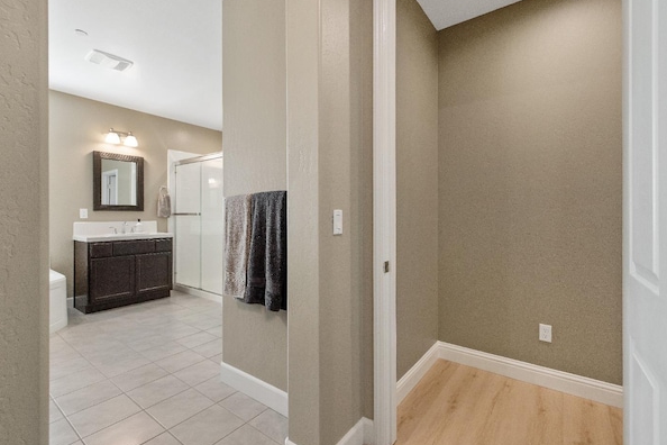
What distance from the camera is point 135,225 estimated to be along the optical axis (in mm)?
4331

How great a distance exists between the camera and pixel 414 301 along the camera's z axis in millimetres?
2079

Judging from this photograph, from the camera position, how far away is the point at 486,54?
222 centimetres

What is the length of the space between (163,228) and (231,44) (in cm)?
350

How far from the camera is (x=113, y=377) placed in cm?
218

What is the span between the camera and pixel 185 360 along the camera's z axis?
96.0 inches

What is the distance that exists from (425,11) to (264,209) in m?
1.83

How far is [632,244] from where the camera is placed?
91 centimetres

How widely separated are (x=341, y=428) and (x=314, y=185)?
3.59ft

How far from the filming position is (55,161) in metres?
3.66

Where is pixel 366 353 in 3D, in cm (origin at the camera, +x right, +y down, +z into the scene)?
(16, 64, 153)

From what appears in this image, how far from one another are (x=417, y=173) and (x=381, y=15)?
3.16 feet

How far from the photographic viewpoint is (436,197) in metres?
2.42

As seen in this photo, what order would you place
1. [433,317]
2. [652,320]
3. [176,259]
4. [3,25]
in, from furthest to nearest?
[176,259] > [433,317] > [652,320] > [3,25]

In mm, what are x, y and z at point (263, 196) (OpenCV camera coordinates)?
(-391, -147, 1735)

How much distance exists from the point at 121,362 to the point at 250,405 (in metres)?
1.26

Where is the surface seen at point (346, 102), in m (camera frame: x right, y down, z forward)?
(0.06, -0.54, 1.41)

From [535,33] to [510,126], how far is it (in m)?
0.61

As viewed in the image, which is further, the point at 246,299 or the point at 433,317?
the point at 433,317

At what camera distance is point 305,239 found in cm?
131

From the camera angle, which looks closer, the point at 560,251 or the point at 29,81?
the point at 29,81

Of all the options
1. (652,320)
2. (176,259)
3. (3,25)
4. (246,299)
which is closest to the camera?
(3,25)

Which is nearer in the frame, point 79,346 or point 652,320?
point 652,320
